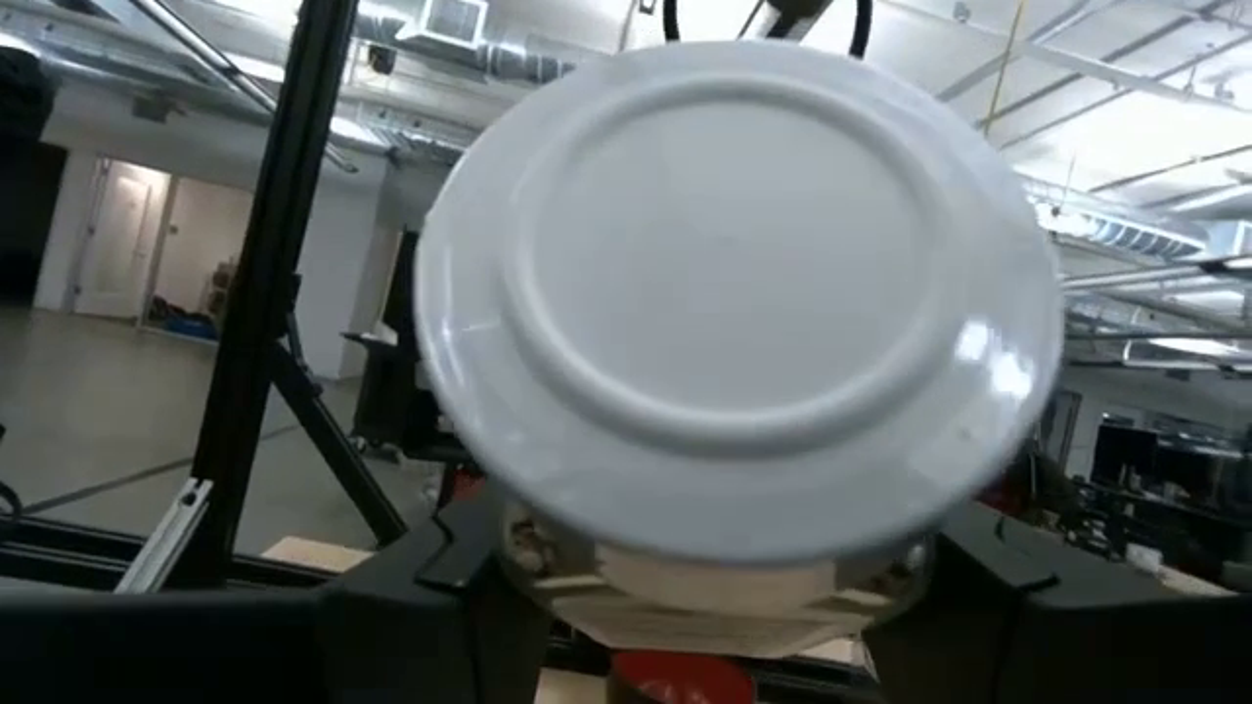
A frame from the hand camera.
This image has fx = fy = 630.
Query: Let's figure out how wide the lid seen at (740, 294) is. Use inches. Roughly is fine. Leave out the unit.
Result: 2
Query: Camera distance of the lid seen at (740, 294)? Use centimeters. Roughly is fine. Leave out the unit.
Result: 6
